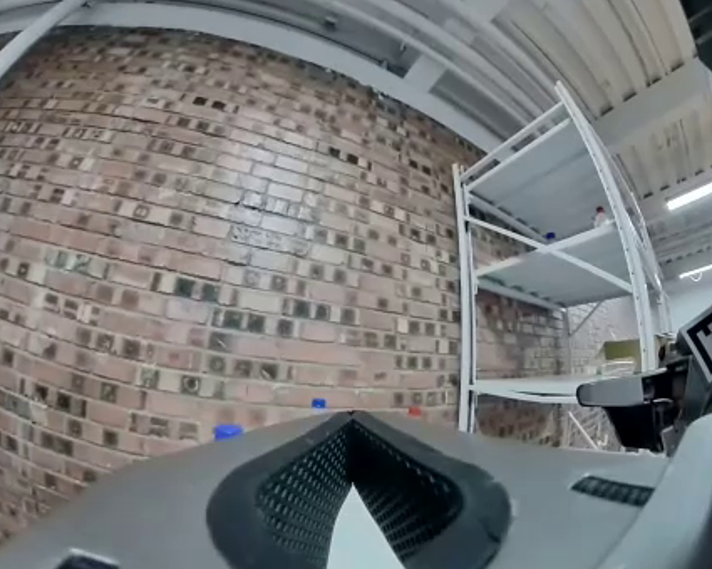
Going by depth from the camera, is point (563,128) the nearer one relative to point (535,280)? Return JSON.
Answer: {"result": true}
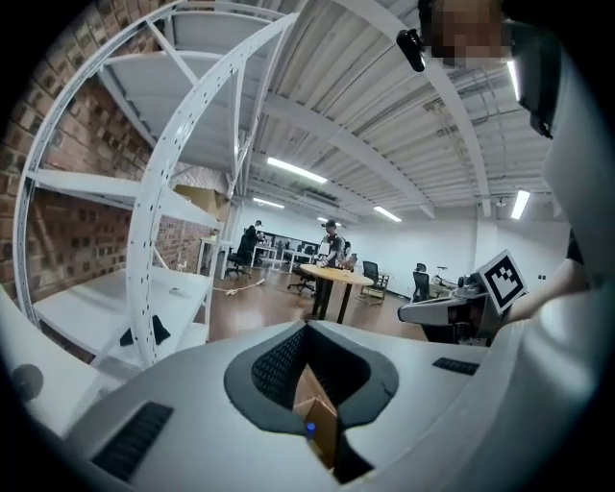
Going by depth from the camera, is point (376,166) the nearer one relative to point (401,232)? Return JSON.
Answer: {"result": true}
